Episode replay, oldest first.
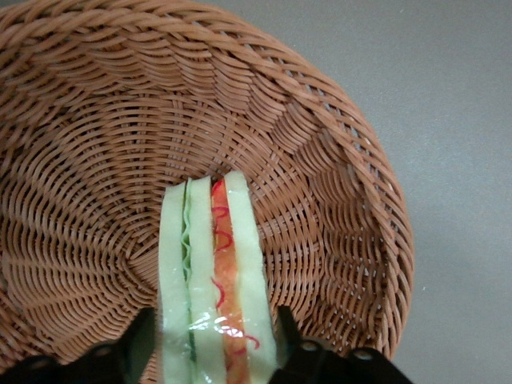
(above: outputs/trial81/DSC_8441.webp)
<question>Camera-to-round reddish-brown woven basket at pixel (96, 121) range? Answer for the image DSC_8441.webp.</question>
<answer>18.0cm</answer>
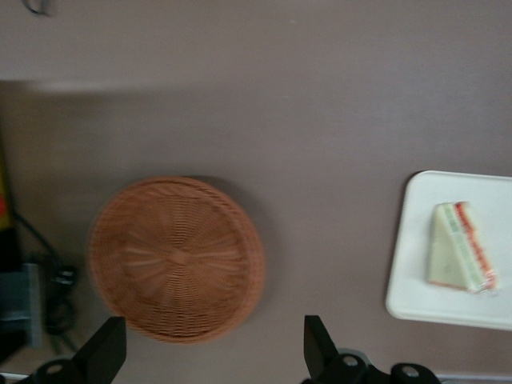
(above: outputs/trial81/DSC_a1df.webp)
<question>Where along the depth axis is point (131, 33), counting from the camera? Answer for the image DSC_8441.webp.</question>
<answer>13.4cm</answer>
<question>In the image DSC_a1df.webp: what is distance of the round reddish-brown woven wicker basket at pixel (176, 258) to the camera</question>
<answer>54.2cm</answer>
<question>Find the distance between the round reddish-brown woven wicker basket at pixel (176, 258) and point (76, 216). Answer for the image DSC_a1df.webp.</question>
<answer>20.0cm</answer>
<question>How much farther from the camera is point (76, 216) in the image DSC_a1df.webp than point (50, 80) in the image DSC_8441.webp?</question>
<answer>40.2cm</answer>
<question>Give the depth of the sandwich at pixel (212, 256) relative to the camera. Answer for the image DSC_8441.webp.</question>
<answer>14.5cm</answer>
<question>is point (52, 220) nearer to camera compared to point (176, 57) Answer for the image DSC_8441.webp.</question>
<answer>No</answer>
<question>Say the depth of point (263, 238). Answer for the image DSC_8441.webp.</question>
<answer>19.4cm</answer>
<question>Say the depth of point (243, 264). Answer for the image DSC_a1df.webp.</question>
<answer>52.4cm</answer>
